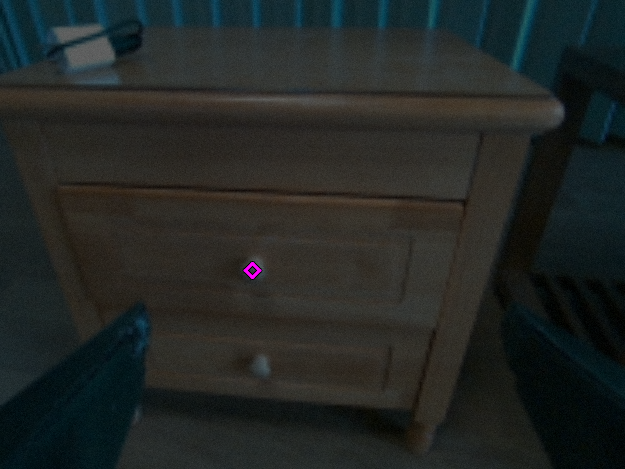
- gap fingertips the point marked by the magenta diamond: 31 centimetres
